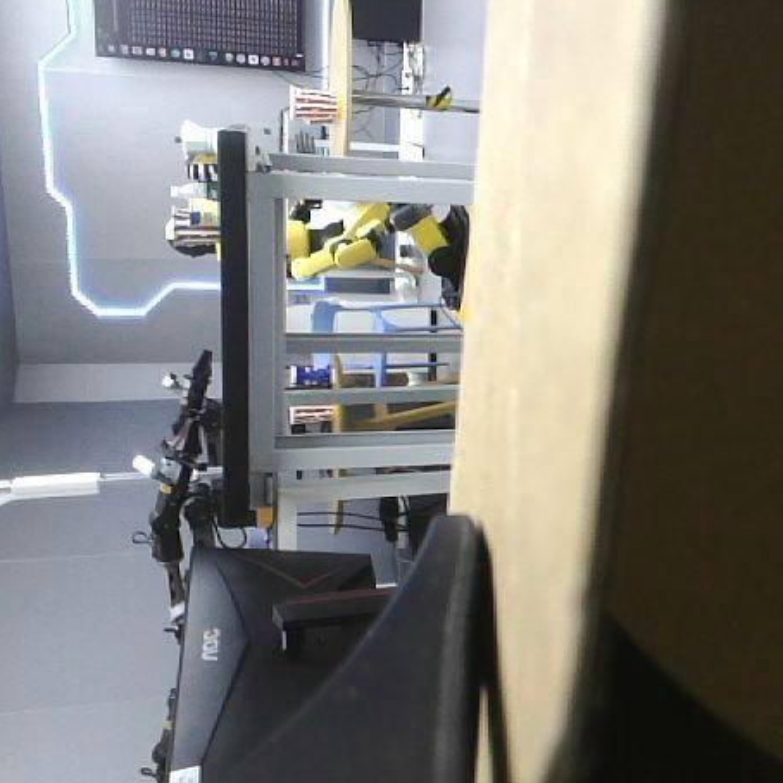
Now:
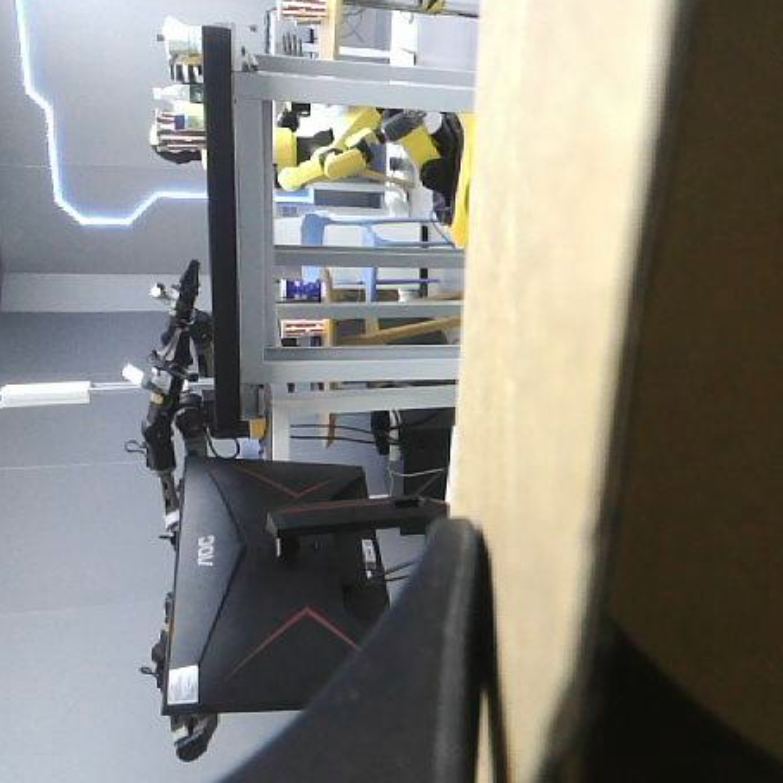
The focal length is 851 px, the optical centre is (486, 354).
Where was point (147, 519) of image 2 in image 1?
[152, 612]
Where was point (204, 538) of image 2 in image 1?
[209, 632]
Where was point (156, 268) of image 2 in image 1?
[169, 357]
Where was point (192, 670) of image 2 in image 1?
[194, 770]
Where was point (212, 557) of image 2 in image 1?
[217, 652]
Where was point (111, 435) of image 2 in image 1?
[118, 526]
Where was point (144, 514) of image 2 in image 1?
[148, 607]
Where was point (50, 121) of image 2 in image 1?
[70, 218]
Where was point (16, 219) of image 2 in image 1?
[33, 313]
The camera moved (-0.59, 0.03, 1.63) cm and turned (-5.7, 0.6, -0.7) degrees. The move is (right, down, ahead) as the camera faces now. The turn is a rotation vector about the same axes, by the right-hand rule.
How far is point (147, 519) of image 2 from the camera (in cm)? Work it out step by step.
In image 1: (152, 612)
Lens distortion: small
With the camera's turn undone = (152, 612) rotated by (5.7, -0.6, 0.7) degrees = (147, 519)
Disparity in x = 147 - 147 = 0 px, too small to triangulate
Estimated depth: about 368.7 cm
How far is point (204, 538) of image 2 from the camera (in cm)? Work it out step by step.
In image 1: (209, 632)
Lens distortion: small
With the camera's turn undone = (209, 632) rotated by (5.7, -0.6, 0.7) degrees = (204, 538)
Disparity in x = 204 - 204 = 0 px, too small to triangulate
Estimated depth: about 205.3 cm
